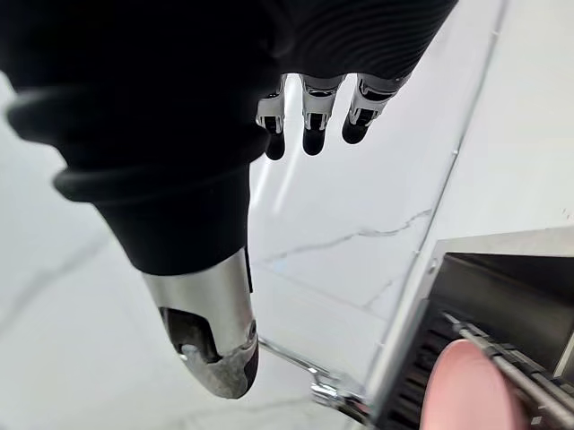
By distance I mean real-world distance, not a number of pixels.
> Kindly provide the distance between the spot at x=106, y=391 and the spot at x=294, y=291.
I get 40.5 centimetres.
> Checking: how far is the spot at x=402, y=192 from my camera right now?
Estimated at 56.7 centimetres.
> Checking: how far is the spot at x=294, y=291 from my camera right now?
Estimated at 60.2 centimetres.
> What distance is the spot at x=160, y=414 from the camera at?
Somewhere near 50.8 centimetres.
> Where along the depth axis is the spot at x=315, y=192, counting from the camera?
About 60.7 centimetres from the camera.
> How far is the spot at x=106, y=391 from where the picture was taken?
Looks like 50.1 centimetres.
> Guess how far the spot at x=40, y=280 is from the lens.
I'd estimate 50.6 centimetres.
